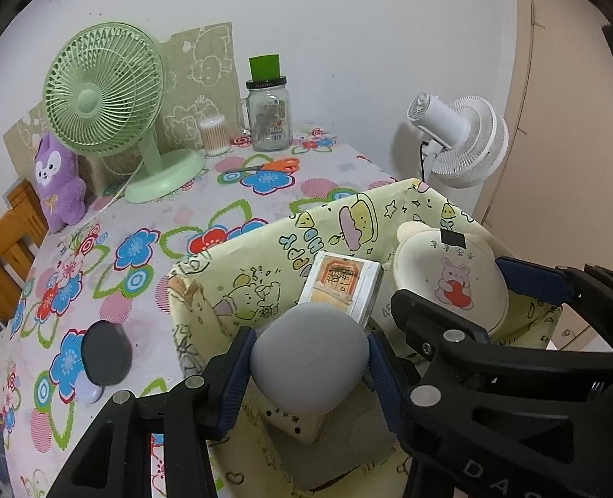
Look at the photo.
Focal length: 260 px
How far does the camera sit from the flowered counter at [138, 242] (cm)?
Somewhere near 30.5 centimetres.
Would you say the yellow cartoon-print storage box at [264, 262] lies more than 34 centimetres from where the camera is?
No.
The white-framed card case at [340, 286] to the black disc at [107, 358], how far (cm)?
About 21.9 centimetres.
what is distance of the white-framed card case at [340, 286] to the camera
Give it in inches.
That's 6.1 inches.
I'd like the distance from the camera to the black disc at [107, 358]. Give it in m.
The camera is 0.170 metres from the black disc at [107, 358].
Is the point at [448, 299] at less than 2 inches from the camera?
No.
